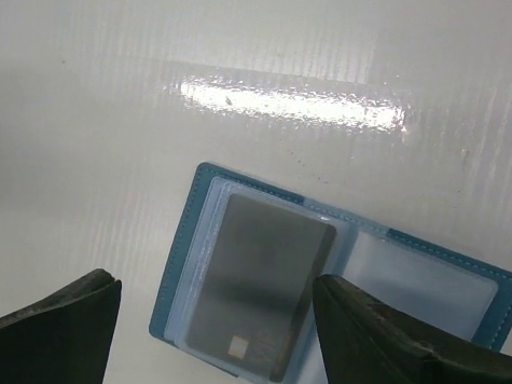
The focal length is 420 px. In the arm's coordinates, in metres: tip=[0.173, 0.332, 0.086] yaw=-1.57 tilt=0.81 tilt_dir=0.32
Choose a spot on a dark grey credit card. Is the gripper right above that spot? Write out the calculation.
Dark grey credit card: at (272, 249)
Where the gripper would land: (259, 253)
Gap right in the picture ~ 0.006 m
Gap up in the picture ~ 0.002 m
Picture right, in the arm's axes = (cos(yaw), sin(yaw)) = (cos(-1.57), sin(-1.57)) = (0.001, -1.000)
Picture up, in the arm's axes = (-sin(yaw), cos(yaw)) = (1.000, 0.001)
Move = gap right * picture right + gap up * picture up = 0.006 * (0.001, -1.000) + 0.002 * (1.000, 0.001) = (0.002, -0.006) m
New position = tip + move = (0.173, 0.332) + (0.002, -0.006) = (0.175, 0.326) m
Distance to move = sqrt(0.002**2 + (-0.006)**2) = 0.006 m
Lined up (within 0.02 m)? 0.006 < 0.02, so yes
